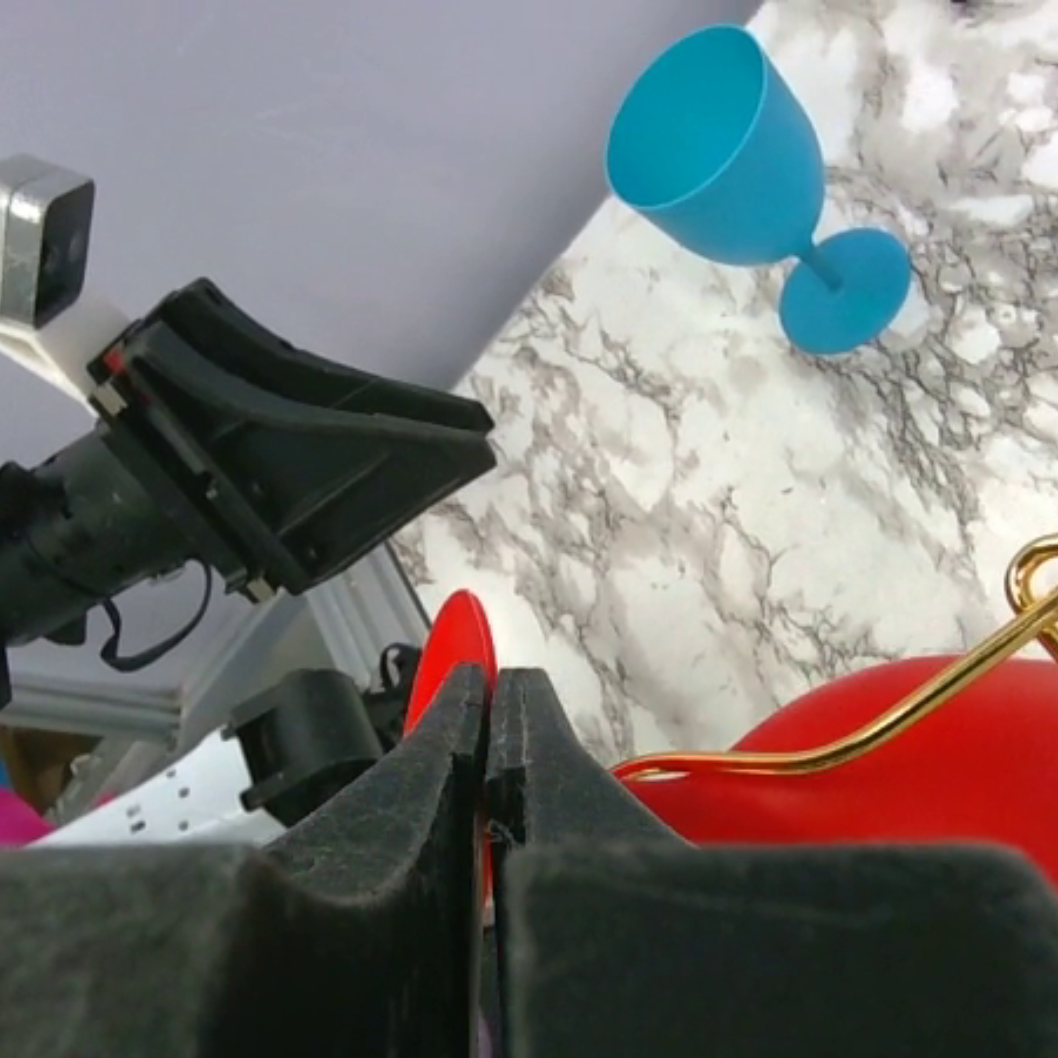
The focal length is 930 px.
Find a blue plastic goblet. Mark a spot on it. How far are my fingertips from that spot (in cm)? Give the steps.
Where the fingertips would meet: pixel (496, 681), depth ≈ 14.9 cm
Blue plastic goblet: pixel (735, 212), depth ≈ 39.2 cm
Ahead = object depth − fingertip depth = 39.2 − 14.9 = 24.3 cm
Right of the fingertips ≈ 9.0 cm
Down from the fingertips ≈ -17.0 cm
Distance = √(ahead² + right² + down²) = √(24.3² + 9.0² + (-17.0)²) = 31.0 cm
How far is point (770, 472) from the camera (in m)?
0.512
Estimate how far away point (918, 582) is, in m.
0.445
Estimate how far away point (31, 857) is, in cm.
3.5
